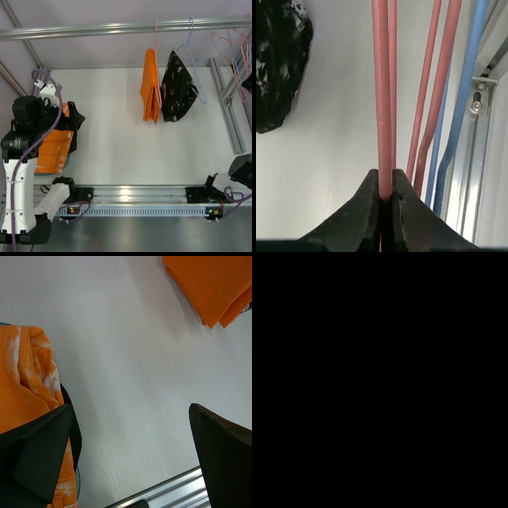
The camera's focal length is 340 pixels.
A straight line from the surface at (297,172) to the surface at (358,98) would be 5.3 inches long.
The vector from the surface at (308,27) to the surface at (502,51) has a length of 10.7 inches.
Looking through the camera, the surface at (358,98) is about 19.0 inches away.
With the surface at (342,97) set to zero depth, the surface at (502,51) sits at -7.1 inches.
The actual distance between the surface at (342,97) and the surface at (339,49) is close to 2.8 inches.
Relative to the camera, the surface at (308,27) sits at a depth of 18.3 inches.
